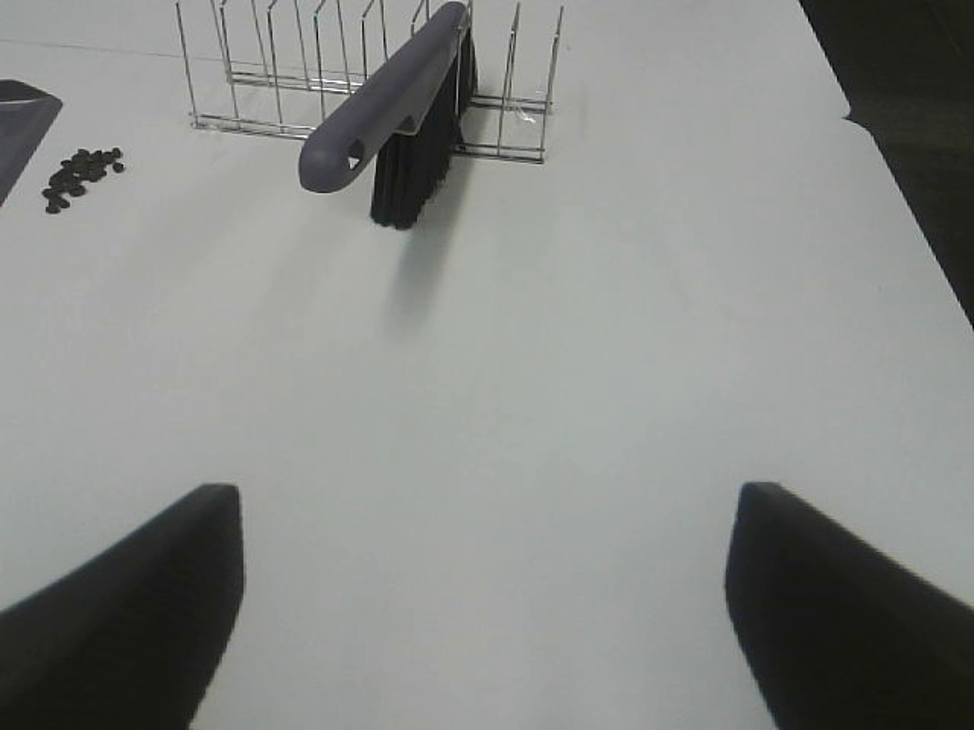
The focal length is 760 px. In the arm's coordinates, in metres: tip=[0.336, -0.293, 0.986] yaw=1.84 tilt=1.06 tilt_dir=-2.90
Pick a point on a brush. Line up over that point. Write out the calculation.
Brush: at (387, 107)
Going straight down, the gripper lands: below the picture
Gap right in the picture ≈ -0.044 m
Gap up in the picture ≈ 0.341 m
Picture right, in the arm's axes = (cos(yaw), sin(yaw)) = (cos(1.84), sin(1.84)) = (-0.266, 0.964)
Picture up, in the arm's axes = (-sin(yaw), cos(yaw)) = (-0.964, -0.266)
Move = gap right * picture right + gap up * picture up = -0.044 * (-0.266, 0.964) + 0.341 * (-0.964, -0.266) = (-0.317, -0.133) m
Goal = tip + move = (0.336, -0.293) + (-0.317, -0.133) = (0.019, -0.426) m
Distance to move = sqrt((-0.317)^2 + (-0.133)^2) = 0.344 m
Lined up before the move (within 0.02 m)? 0.344 >= 0.02, so no
